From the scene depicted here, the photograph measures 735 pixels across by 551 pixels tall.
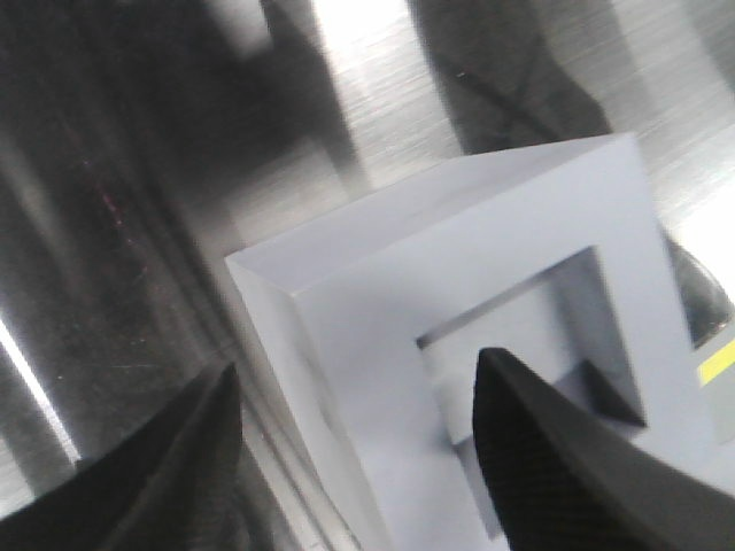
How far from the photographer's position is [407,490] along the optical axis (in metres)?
0.12

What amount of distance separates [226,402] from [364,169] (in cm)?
10.1

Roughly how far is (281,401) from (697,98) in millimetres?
209

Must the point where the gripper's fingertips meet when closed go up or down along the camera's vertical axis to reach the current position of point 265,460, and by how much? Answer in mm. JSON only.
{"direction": "down", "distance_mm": 42}

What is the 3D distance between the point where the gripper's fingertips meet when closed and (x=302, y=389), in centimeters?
2.4

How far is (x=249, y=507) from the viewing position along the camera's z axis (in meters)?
0.20

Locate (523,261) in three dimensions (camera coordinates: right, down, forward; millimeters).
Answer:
(35, 1, 121)

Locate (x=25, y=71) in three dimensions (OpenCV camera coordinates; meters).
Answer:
(-0.087, -0.048, 0.150)

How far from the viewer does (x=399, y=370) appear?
112 mm

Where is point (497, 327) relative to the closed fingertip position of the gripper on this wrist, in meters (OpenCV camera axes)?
(0.033, -0.013, 0.016)

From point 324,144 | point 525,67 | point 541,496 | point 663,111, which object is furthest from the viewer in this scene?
point 663,111

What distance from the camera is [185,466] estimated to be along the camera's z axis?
84 mm

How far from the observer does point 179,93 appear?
165 mm

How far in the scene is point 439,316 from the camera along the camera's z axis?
0.11 metres

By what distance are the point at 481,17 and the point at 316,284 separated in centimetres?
13.9

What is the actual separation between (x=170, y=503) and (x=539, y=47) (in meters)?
0.19

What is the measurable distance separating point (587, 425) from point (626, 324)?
0.176ft

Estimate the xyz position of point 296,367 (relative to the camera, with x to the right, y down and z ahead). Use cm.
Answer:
(-1.4, 2.7, 13.3)

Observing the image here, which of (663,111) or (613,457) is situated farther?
(663,111)

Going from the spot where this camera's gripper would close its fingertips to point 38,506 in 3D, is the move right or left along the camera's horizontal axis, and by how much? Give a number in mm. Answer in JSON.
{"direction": "left", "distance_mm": 39}

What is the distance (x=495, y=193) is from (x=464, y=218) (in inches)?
0.43

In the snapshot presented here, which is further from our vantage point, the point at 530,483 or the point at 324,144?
the point at 324,144

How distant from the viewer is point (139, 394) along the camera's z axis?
0.18 m

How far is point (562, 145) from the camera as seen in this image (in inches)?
5.73

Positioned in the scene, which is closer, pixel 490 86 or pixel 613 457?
pixel 613 457

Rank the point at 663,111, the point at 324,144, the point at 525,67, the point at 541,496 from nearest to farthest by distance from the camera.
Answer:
the point at 541,496
the point at 324,144
the point at 525,67
the point at 663,111

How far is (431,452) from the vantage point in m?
0.12
